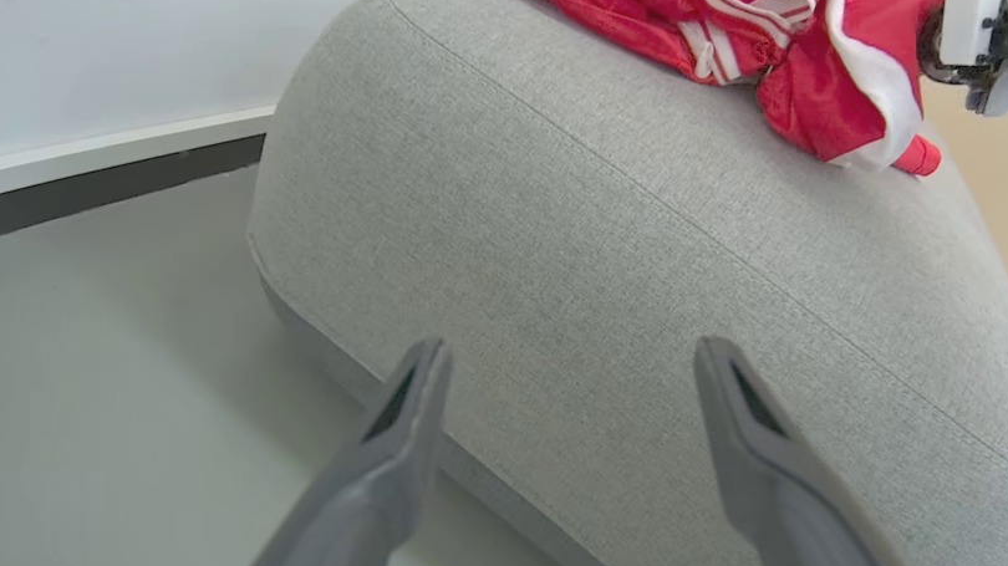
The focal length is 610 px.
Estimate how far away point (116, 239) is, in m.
0.545
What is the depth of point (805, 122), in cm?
38.7
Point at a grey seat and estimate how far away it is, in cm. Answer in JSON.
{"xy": [632, 307], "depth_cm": 33.3}
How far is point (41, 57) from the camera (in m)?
0.433
